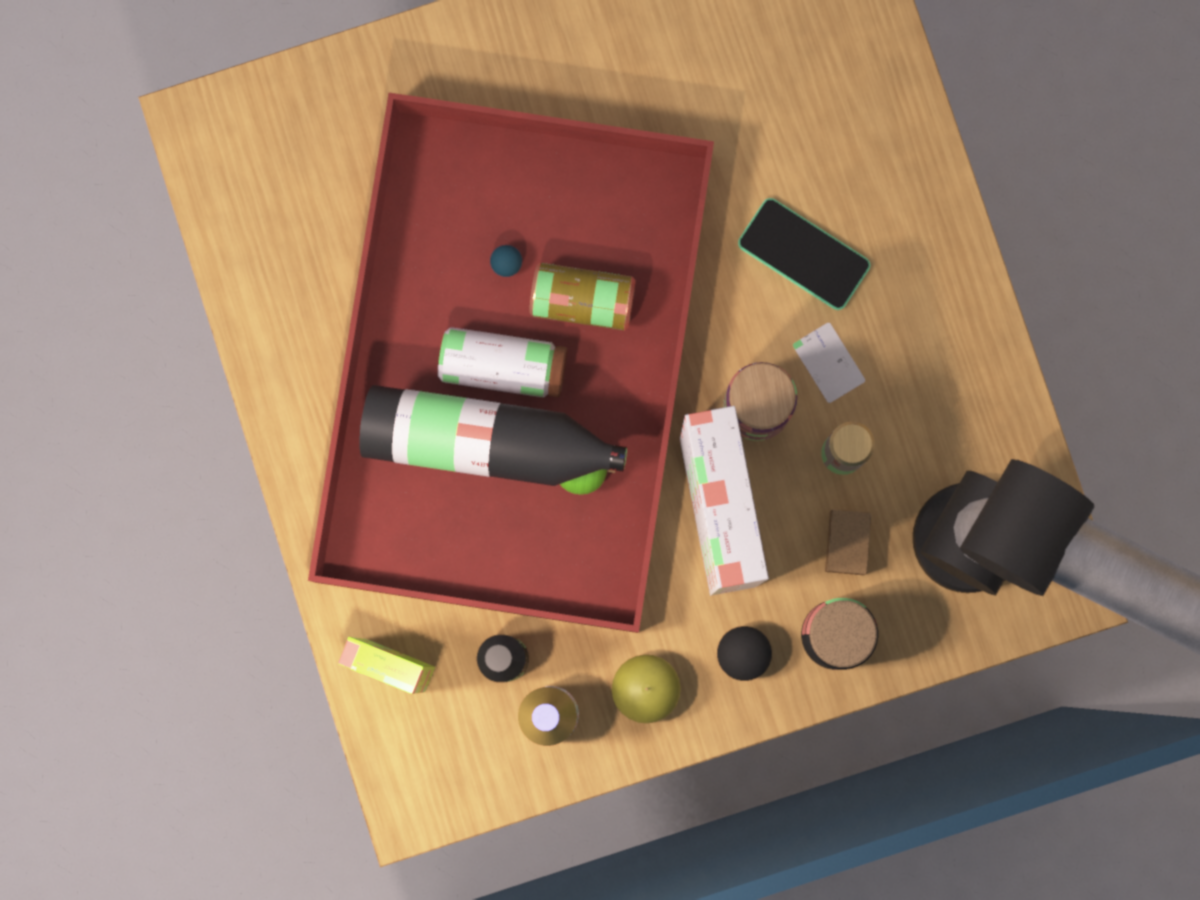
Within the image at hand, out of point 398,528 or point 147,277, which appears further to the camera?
point 147,277

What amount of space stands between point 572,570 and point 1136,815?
1177 millimetres

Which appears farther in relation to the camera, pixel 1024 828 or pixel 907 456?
pixel 1024 828

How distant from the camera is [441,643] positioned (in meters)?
3.042

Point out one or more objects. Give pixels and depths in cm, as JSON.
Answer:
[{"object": "bottle", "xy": [502, 658], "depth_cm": 286.0}]

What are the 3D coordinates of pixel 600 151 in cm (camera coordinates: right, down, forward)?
(0.1, -37.0, 309.0)

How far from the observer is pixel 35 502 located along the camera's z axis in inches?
150.43

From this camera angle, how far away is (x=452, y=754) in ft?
9.941

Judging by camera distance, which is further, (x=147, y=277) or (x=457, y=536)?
(x=147, y=277)

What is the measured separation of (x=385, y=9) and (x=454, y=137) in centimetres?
85.7

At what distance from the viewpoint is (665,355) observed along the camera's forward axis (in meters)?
3.067

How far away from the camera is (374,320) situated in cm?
307.5

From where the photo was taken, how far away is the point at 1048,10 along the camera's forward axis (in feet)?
12.696

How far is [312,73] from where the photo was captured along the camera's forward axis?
3.106 m

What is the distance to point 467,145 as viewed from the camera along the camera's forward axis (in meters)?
3.092

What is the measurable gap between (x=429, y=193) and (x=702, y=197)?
0.344 m

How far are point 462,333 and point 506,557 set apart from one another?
279 millimetres

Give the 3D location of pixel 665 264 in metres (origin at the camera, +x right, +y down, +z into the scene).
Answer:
(0.081, -0.229, 3.077)
